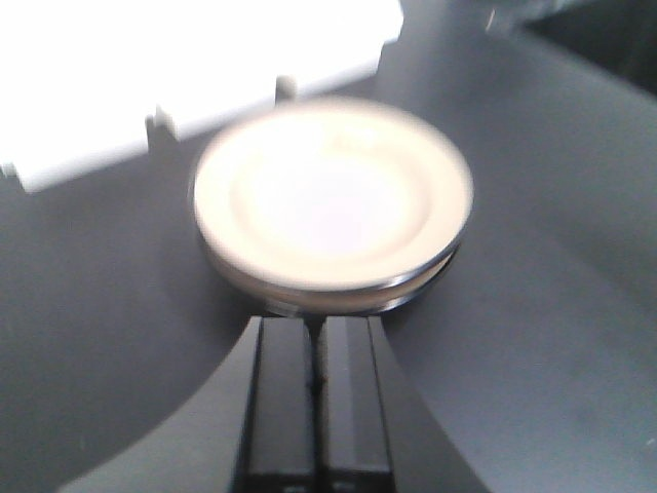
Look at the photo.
camera to the point at (164, 187) distance pls
(in centimetres) Digits only.
Answer: 53.1
Can you tell how far the point at (333, 154) is from the camera? (in centimetres) Digits only.
Answer: 48.2
Tell me the distance from the camera to the point at (56, 223). (in centimetres) Digits only.
Answer: 49.4
Please tell me the depth of the point at (249, 171) as seen from the camera. (in centimetres) Digits only.
Answer: 45.2
Which of these two is further from the camera: the point at (377, 277), the point at (151, 144)?
Answer: point at (151, 144)
Based on this photo, what's the distance between the point at (39, 347) and the point at (164, 187)? (in centimetres) Digits only.
Answer: 19.9
In this picture, how far from the camera is the point at (39, 347)? (in centimetres) Digits only.
Answer: 39.5
